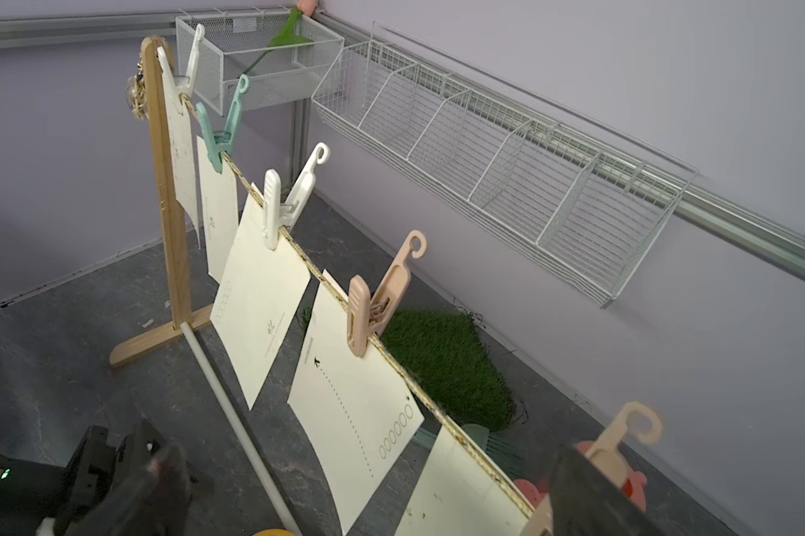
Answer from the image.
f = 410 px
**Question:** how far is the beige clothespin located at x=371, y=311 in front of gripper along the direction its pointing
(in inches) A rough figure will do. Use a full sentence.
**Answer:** The forward offset of the beige clothespin located at x=371, y=311 from the gripper's fingertips along the approach axis is 5 inches.

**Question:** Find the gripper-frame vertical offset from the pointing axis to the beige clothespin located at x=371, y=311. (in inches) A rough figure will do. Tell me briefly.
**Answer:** Shift 2 inches down.

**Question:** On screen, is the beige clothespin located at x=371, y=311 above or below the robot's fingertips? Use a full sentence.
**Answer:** The beige clothespin located at x=371, y=311 appears above the robot's fingertips in the picture.

